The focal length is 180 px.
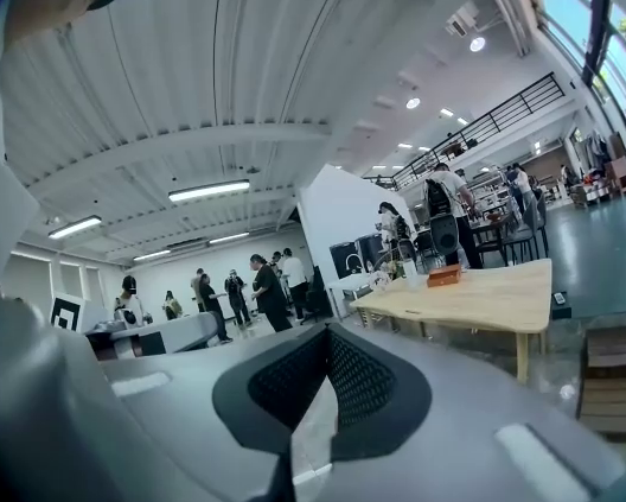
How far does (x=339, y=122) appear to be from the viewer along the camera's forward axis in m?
1.857

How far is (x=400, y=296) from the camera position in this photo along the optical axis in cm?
128.6

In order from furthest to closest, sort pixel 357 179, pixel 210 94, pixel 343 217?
pixel 357 179 → pixel 343 217 → pixel 210 94

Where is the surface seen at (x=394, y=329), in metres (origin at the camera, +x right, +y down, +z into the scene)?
(1.001, 1.006, 2.041)

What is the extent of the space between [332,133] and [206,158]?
1.699 metres

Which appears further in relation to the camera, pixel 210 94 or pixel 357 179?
pixel 357 179

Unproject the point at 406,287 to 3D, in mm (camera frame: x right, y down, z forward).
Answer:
(790, 327, 1407)

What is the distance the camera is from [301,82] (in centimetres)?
134.3

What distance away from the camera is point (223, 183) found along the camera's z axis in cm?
235.5

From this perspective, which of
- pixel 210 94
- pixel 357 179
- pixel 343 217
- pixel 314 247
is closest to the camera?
pixel 210 94

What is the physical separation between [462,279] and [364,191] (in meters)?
4.453

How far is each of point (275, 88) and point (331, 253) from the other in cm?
304.8

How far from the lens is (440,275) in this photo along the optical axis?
3.928 feet

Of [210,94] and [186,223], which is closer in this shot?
[210,94]

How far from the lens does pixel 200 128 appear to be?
1.547 metres

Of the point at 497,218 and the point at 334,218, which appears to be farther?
the point at 334,218

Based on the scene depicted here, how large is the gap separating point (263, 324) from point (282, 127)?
172.73 inches

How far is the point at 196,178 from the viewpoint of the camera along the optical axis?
239.9 cm

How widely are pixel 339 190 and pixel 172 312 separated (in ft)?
18.267

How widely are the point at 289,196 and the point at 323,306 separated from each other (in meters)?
2.475

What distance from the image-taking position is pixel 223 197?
11.034ft

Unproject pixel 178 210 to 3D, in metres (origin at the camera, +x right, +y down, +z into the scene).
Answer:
(-2.693, -0.751, 3.126)

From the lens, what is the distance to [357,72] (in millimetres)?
1292
